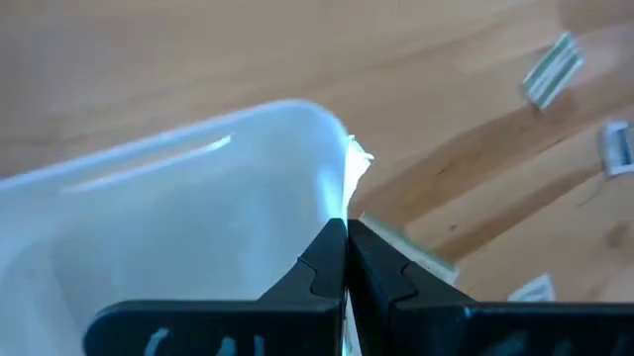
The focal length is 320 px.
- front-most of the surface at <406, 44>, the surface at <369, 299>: The surface at <369, 299>.
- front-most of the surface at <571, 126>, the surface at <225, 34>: The surface at <225, 34>.
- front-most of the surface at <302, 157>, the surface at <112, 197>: The surface at <112, 197>.
